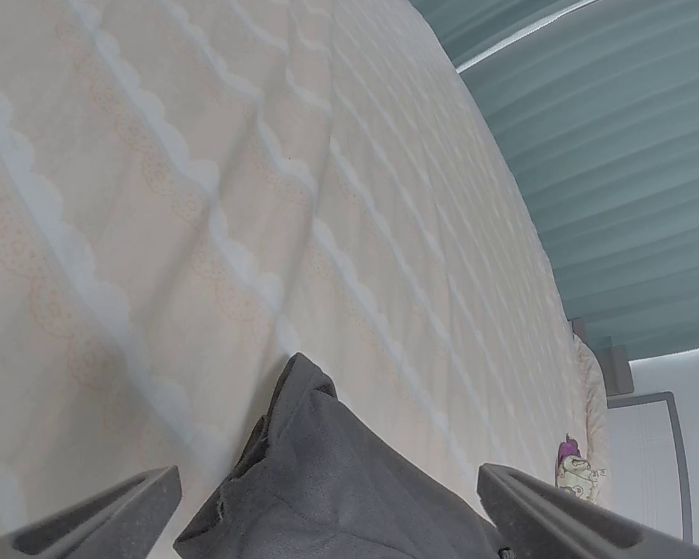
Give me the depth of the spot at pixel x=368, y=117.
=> 350 mm
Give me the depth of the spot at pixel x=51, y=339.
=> 93 mm
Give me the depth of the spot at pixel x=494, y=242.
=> 599 mm
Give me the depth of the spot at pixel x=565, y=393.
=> 863 mm
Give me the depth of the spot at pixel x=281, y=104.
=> 241 mm
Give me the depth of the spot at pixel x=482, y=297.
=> 450 mm
